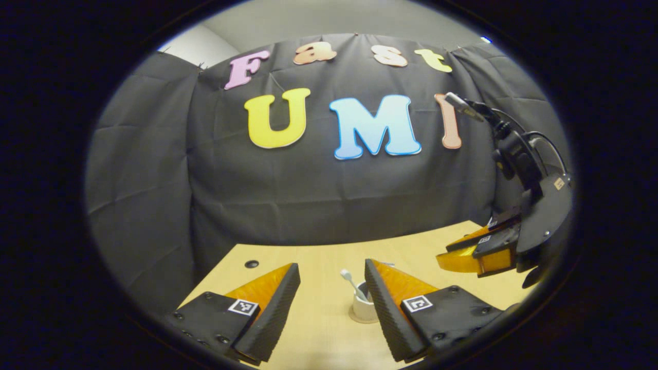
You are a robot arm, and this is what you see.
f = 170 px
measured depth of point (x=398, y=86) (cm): 70
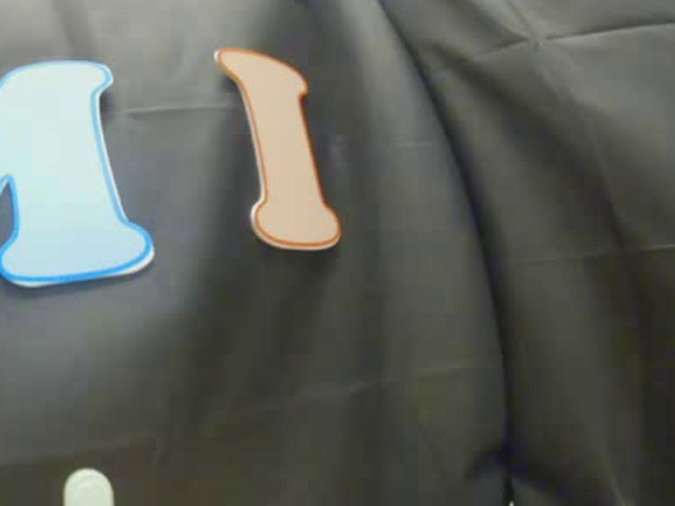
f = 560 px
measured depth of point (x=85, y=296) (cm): 61
